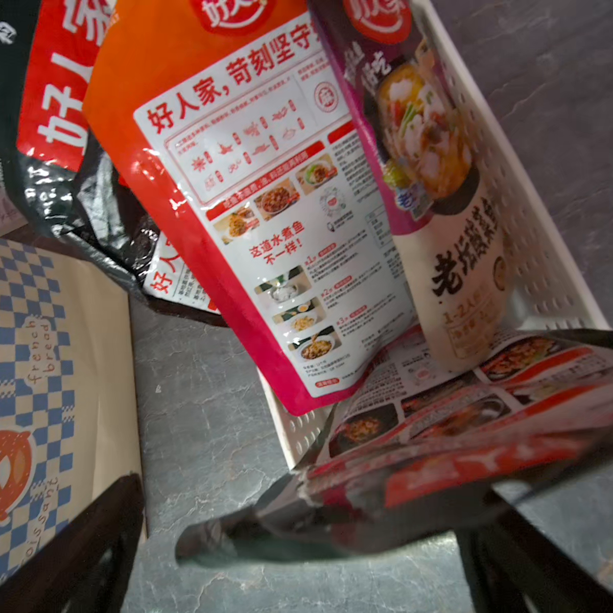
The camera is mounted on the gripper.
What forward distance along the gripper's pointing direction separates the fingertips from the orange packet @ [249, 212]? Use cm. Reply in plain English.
The approach depth from the fingertips to the orange packet @ [249, 212] is about 13 centimetres.

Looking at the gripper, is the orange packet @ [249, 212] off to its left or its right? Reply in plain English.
With respect to the fingers, the orange packet @ [249, 212] is located on the left.

